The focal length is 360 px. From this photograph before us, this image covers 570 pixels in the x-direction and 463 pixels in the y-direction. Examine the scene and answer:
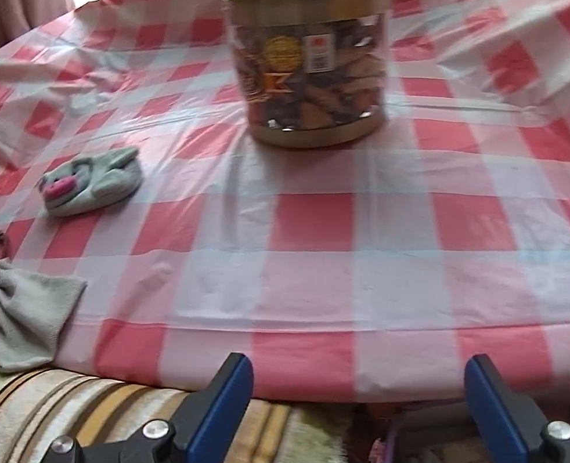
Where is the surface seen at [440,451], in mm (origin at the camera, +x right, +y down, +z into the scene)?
(108, 162, 209)

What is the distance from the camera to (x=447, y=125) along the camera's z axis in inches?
12.14

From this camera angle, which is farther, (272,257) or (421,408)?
(272,257)

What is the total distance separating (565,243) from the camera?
19.7 cm

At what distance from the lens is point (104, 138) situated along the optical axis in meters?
0.406

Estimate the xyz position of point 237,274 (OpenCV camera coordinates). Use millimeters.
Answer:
(-30, 26, 226)

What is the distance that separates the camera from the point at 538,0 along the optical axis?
0.281 meters

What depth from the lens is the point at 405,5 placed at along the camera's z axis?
1.535ft

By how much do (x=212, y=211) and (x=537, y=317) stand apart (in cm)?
23.6

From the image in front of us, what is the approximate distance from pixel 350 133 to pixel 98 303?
0.240m

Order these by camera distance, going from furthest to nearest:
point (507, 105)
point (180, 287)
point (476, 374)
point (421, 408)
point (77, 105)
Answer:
point (77, 105)
point (507, 105)
point (180, 287)
point (421, 408)
point (476, 374)

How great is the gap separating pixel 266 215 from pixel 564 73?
32.3cm

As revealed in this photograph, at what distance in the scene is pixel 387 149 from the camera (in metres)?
0.290

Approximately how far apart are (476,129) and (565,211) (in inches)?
4.87

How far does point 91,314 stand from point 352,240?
7.51 inches

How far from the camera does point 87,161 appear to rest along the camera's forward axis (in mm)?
327

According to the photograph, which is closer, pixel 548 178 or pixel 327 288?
pixel 327 288

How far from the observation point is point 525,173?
0.250 meters

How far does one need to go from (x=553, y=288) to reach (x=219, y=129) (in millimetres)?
327

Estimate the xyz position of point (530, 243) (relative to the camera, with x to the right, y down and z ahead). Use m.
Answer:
(0.166, 0.005, 0.203)

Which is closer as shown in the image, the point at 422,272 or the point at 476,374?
the point at 476,374

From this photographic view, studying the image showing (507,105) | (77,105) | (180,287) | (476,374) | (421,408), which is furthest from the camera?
(77,105)

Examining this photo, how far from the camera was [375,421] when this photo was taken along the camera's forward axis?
0.607ft
